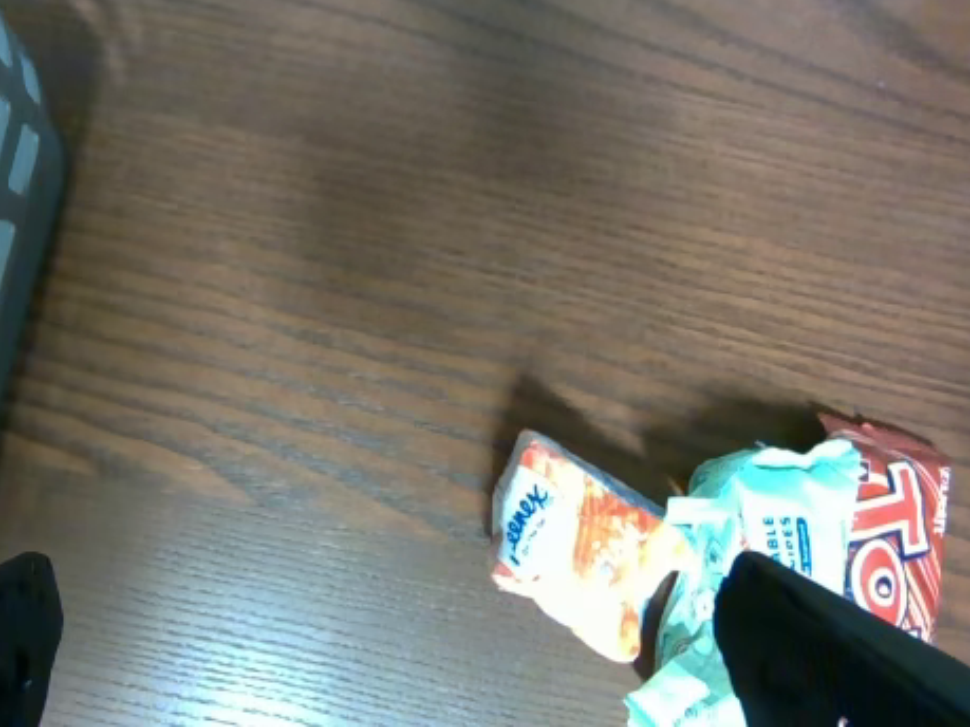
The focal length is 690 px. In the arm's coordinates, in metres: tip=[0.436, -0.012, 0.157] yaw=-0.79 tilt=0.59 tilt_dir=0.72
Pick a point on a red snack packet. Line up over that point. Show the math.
Red snack packet: pixel (894, 565)
Going straight down, the gripper lands at: (367, 496)
Offset right in the picture ≈ 0.186 m
Offset up in the picture ≈ -0.022 m
Picture right, in the arm's axes = (cos(yaw), sin(yaw)) = (cos(-0.79), sin(-0.79)) = (0.704, -0.710)
Picture up, in the arm's axes = (-sin(yaw), cos(yaw)) = (0.710, 0.704)
Move = offset right * picture right + offset up * picture up = 0.186 * (0.704, -0.710) + (-0.022) * (0.710, 0.704) = (0.115, -0.148) m
Goal = tip + move = (0.436, -0.012) + (0.115, -0.148) = (0.551, -0.160) m
Distance to move = sqrt(0.115^2 + (-0.148)^2) = 0.187 m
Lined up to begin with (within 0.02 m)? 0.187 >= 0.02, so no
